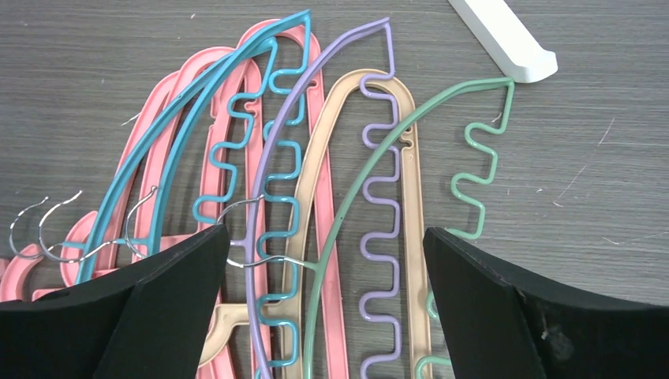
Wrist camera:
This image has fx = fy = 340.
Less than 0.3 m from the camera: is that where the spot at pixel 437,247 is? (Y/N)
Y
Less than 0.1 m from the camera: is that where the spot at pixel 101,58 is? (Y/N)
N
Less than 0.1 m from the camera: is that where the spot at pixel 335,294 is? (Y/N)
N
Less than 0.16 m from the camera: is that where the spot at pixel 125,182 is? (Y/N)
N
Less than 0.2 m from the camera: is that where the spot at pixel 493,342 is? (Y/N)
Y
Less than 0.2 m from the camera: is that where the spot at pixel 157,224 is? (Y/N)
N
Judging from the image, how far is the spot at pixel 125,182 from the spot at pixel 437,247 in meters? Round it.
0.27 m
